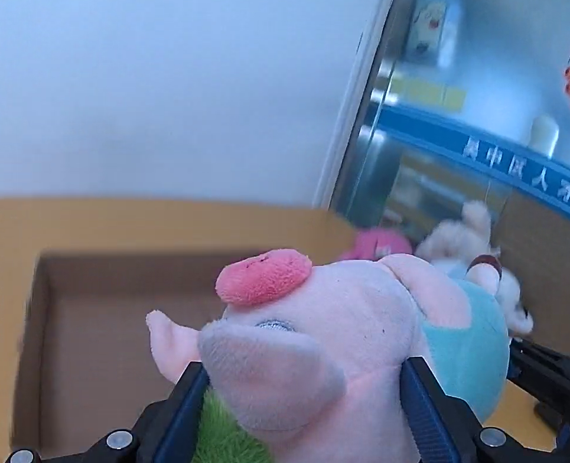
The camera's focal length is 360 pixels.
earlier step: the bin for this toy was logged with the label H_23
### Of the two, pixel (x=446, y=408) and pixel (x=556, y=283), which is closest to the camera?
pixel (x=446, y=408)

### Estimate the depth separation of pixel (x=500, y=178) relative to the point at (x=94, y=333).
around 43.3 cm

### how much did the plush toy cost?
can't tell from the photo

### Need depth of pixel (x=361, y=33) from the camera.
around 113.7 cm

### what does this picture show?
a robot gripper is holding a pink plush toy above a table, with a brown box and more soft toys behind it.

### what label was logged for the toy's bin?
the bin's label was H_23.

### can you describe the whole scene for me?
black gripper fingers at the bottom of the view are around a pink stuffed animal with a darker pink snout and some light teal on it. behind it there's an open brown box on a tan surface, and more plush toys sit off to the right. the background has a pale wall and a glass panel with a blue strip of white chinese characters.

